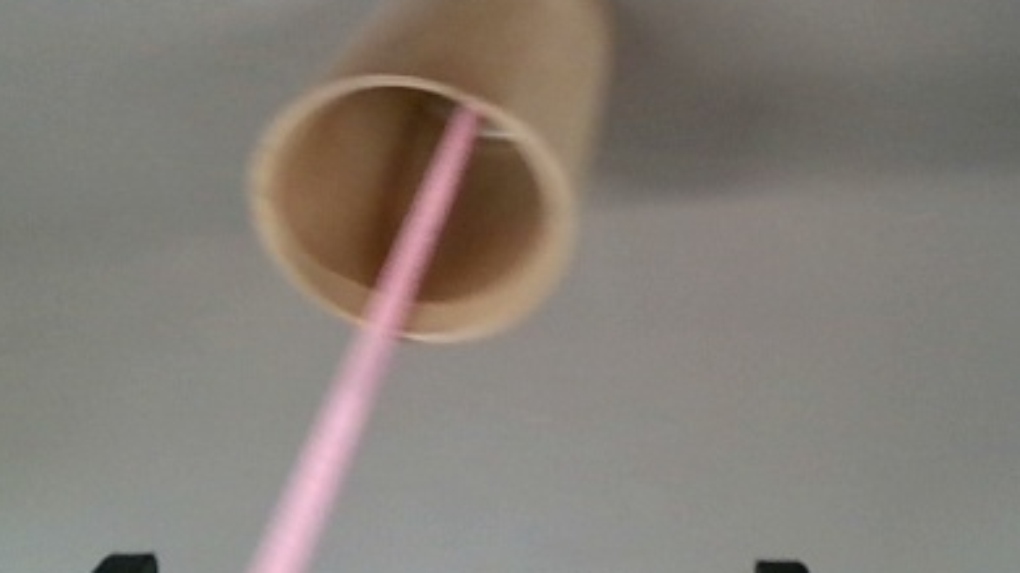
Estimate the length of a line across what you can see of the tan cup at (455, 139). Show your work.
Actual size: about 8.5 cm
Edge pixels: (351, 43), (571, 246)
Apparent size = sqrt((571 - 351)^2 + (246 - 43)^2) = 299 px
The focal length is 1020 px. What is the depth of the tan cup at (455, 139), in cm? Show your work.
Depth = focal length * actual size / apparent size = 1020 * 8.5 / 299 = 29.0 cm
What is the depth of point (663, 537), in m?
0.494
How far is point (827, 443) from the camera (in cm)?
44.9
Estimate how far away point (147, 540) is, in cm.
55.3
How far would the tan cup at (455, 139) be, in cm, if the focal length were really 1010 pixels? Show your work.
Depth = focal length * actual size / apparent size = 1010 * 8.5 / 299 = 28.7 cm
